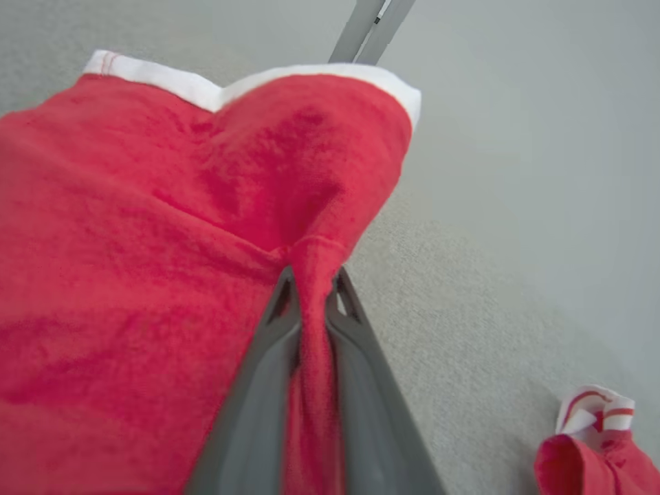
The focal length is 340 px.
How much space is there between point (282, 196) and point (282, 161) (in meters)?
0.011

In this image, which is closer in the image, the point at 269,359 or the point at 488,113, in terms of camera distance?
the point at 269,359

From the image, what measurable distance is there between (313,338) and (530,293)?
1.058 feet

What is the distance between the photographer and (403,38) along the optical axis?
0.541 meters

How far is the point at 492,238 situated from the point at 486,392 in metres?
0.502

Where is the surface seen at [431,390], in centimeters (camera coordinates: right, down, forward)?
(5.6, 7.9, 19.3)

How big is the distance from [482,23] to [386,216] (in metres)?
0.405

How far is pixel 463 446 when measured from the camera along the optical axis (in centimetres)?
18.2

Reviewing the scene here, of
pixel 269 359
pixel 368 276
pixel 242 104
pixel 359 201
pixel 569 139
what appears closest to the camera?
pixel 269 359

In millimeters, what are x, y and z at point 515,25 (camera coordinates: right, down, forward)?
(259, -310, 484)

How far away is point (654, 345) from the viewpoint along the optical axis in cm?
65.4

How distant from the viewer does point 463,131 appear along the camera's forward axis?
0.581 meters

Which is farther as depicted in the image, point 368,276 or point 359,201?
point 368,276

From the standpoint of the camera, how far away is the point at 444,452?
0.574 feet

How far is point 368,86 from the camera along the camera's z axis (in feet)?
0.345

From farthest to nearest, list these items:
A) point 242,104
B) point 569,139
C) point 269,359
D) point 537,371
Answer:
1. point 569,139
2. point 537,371
3. point 242,104
4. point 269,359

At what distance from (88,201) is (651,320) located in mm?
852

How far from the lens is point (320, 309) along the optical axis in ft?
0.271

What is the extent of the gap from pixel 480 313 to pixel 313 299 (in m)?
0.218

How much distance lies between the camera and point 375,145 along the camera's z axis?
10.1 centimetres

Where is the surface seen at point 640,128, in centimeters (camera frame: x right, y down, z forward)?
(43.5, -16.8, 49.5)

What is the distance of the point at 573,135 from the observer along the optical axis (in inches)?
20.85

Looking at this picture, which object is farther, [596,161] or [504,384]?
[596,161]
